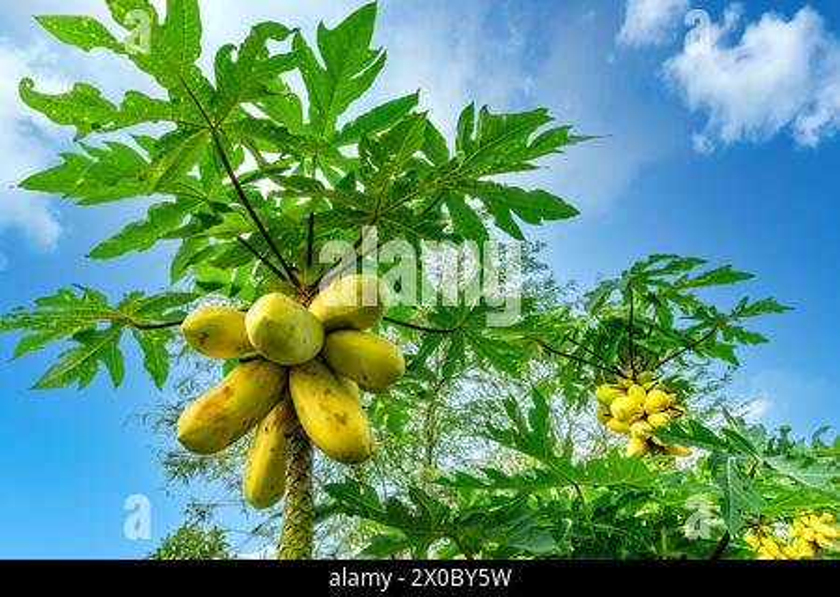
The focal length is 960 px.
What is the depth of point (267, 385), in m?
1.782
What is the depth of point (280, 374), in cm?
179.8
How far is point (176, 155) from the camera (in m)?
1.863
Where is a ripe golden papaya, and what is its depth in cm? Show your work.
Position in the image: (232, 407)
Edges: (183, 444), (282, 368)
Apparent size = √((282 − 183)² + (444 − 368)²) = 125 px
Physical size ≈ 22.7 cm
Distance from the camera = focal length × physical size ÷ apparent size = 960 × 22.7 ÷ 125 = 174.3 cm
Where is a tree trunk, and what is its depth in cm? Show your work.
Position in the image: (297, 499)
Edges: (295, 416), (297, 558)
Apparent size = √((297 − 295)² + (558 − 416)²) = 142 px
Physical size ≈ 25.1 cm
Distance from the camera = focal length × physical size ÷ apparent size = 960 × 25.1 ÷ 142 = 169.7 cm
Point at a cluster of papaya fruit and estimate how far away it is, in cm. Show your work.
Position in the image: (292, 377)
Edges: (195, 452), (387, 303)
Apparent size = √((387 − 195)² + (452 − 303)²) = 243 px
Physical size ≈ 45.0 cm
Distance from the camera = focal length × physical size ÷ apparent size = 960 × 45.0 ÷ 243 = 177.8 cm
